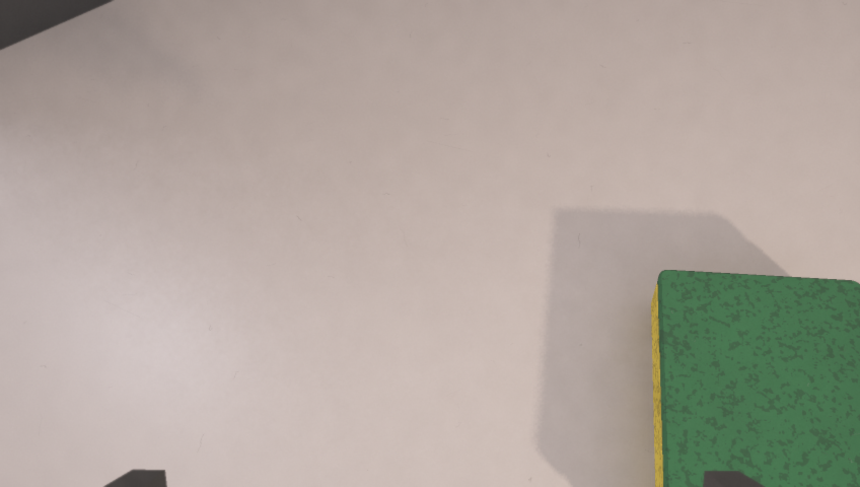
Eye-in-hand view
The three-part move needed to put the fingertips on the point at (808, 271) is 16.2 cm to the right, 0.5 cm up and 14.2 cm forward.
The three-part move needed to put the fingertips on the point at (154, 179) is 17.4 cm to the left, 3.2 cm up and 25.8 cm forward.
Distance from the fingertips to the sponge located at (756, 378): 14.6 cm.
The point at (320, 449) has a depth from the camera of 24.8 cm.
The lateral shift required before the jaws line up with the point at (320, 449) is 4.8 cm to the left.
